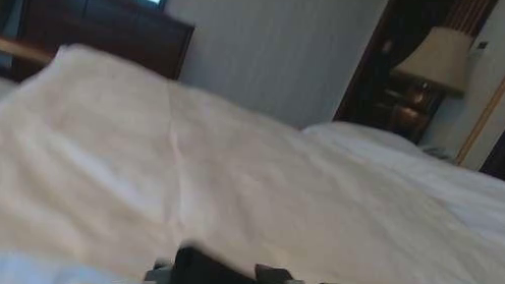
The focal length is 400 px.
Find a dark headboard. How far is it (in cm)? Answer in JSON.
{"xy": [65, 10], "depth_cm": 269.2}
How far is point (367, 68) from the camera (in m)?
3.484
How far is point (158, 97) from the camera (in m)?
1.005
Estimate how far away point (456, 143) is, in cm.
235.5
